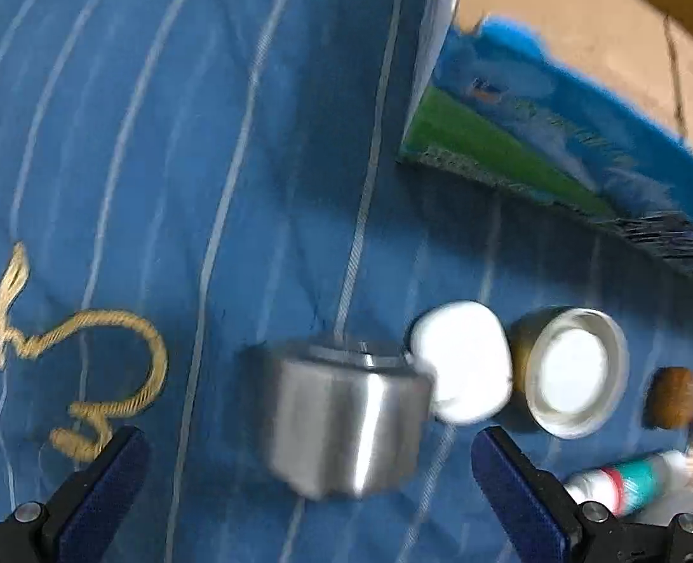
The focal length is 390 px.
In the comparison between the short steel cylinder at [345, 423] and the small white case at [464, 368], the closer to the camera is the short steel cylinder.
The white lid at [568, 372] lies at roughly 13.7 centimeters from the camera.
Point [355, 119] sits 15.1 centimeters from the camera.
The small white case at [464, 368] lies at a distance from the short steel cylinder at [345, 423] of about 6.0 centimeters.
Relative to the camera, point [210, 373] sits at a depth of 14.7 centimeters.
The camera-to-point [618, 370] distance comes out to 13.6 centimeters.
